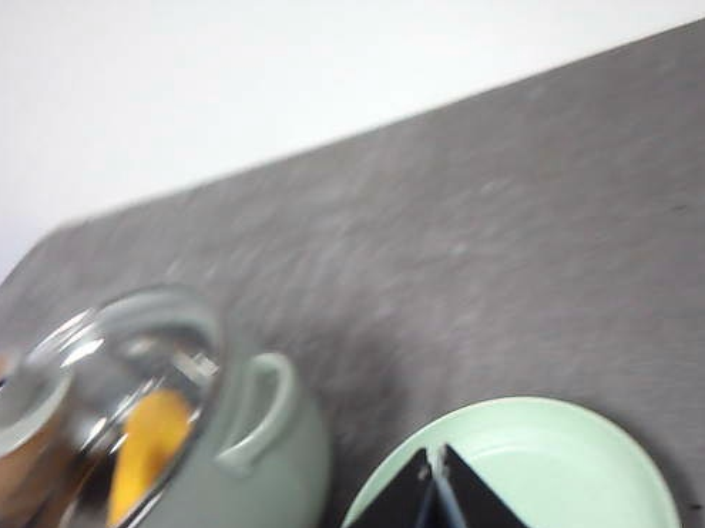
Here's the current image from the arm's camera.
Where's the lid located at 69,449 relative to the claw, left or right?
Left, that's it.
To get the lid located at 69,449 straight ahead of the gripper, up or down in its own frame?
The gripper should go down.
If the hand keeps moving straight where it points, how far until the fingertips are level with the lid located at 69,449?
Still 29.6 centimetres.
